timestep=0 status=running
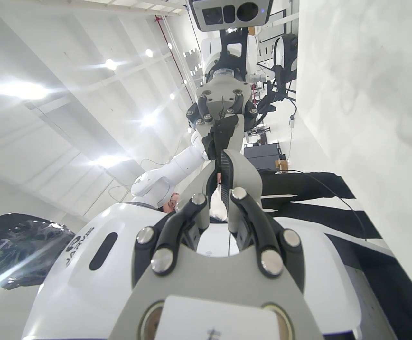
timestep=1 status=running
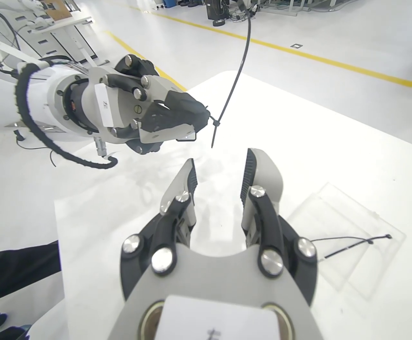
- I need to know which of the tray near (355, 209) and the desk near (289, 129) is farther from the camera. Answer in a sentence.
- It's the desk.
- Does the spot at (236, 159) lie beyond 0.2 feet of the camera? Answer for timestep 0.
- yes
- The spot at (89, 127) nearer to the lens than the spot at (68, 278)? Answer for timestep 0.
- no
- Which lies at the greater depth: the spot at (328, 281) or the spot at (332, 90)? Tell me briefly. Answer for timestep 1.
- Farther: the spot at (332, 90)
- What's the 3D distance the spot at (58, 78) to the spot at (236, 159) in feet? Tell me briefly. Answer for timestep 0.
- Roughly 16.6 feet.
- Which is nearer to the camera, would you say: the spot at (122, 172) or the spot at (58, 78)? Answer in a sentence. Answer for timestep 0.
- The spot at (58, 78) is nearer the lens.
